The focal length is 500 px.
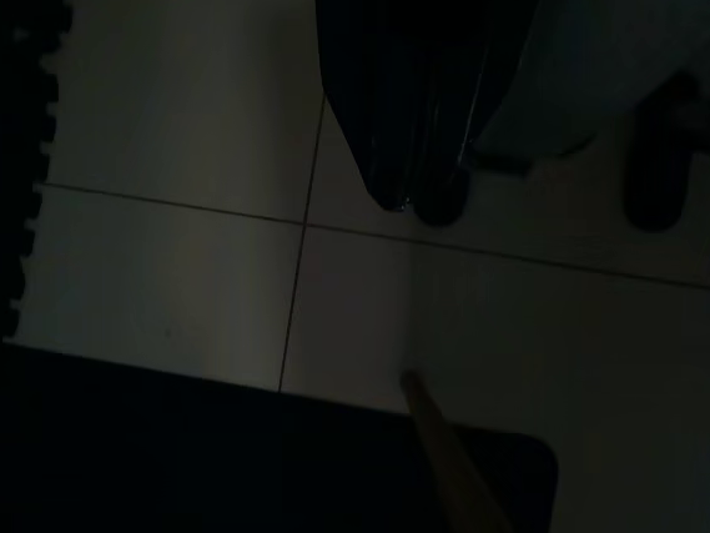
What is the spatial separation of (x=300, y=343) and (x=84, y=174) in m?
0.426

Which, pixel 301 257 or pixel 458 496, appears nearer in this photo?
pixel 458 496

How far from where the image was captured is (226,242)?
2.382ft

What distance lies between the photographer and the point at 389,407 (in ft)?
2.317

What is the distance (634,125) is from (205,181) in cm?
60.8

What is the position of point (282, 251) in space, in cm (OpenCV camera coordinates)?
(-10.3, -2.2, 71.5)

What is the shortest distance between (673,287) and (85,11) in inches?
37.55

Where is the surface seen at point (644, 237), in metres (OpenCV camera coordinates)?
(0.394, -0.039, 0.649)

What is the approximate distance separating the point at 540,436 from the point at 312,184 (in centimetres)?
48.3

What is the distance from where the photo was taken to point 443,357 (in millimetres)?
691

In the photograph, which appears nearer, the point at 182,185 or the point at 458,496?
the point at 458,496

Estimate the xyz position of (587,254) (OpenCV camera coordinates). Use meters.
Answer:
(0.319, -0.017, 0.659)

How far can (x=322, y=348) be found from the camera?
715mm

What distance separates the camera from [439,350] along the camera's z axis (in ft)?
2.268

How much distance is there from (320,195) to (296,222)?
53mm

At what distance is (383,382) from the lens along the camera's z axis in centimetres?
70.5

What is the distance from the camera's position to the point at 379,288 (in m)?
0.698

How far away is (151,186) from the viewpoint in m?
0.740

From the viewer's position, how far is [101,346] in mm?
762

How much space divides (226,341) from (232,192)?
0.725ft
